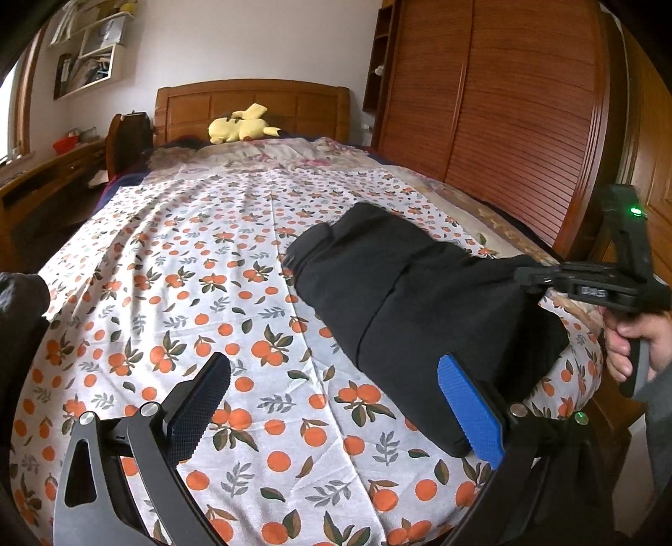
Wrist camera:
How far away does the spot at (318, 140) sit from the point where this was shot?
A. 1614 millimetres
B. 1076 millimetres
A. 1614 millimetres
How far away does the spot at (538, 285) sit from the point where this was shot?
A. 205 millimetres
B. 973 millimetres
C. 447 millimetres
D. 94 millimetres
A. 205 millimetres
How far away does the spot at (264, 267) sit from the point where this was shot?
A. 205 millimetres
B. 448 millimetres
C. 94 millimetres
B. 448 millimetres
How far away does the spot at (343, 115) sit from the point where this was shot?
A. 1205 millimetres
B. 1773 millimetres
B. 1773 millimetres
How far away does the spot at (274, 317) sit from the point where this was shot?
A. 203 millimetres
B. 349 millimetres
B. 349 millimetres
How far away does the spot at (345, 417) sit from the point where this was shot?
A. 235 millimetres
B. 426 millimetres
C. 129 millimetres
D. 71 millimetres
A. 235 millimetres
